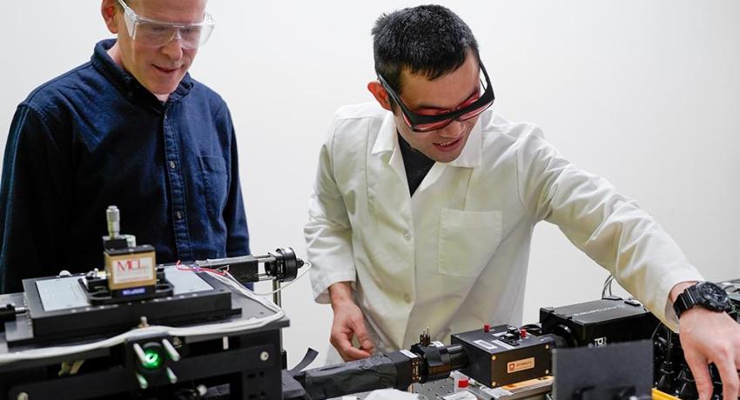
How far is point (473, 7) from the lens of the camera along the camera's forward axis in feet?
9.12

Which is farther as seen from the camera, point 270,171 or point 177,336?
point 270,171

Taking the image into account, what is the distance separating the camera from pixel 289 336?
8.52 ft

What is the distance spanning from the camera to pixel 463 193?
145cm

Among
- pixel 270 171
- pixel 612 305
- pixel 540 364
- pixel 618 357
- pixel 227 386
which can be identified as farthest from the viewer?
pixel 270 171

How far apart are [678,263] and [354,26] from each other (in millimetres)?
1790

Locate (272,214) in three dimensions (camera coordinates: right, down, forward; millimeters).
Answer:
(-407, 60, 2521)

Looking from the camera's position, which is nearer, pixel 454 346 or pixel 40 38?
pixel 454 346

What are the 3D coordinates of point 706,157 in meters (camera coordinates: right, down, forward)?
(1.88, -0.24, 3.36)

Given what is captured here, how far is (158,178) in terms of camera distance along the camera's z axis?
4.51ft

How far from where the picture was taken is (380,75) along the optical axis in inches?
51.7

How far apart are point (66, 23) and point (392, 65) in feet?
4.83

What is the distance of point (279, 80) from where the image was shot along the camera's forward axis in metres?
2.46

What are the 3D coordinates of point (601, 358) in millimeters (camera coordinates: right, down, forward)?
(254, 175, 662)

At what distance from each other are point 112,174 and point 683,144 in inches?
119

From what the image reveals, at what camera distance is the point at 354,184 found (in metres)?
1.54

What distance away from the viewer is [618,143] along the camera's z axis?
3146 millimetres

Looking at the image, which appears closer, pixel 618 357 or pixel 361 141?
pixel 618 357

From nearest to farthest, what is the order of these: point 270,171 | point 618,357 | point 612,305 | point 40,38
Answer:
point 618,357
point 612,305
point 40,38
point 270,171

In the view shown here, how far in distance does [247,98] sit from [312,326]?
1008 mm

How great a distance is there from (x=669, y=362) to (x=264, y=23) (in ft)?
6.21

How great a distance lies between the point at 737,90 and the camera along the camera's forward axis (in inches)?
134

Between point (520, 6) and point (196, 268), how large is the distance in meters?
2.36
